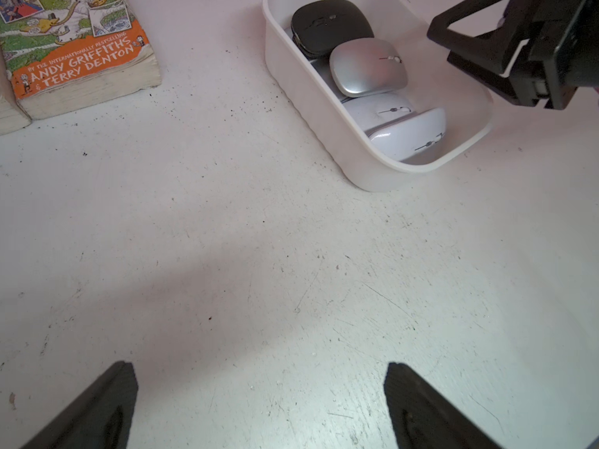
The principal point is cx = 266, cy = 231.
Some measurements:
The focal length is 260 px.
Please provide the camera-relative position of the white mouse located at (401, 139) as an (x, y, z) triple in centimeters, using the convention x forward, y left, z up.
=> (25.7, -13.1, 8.3)
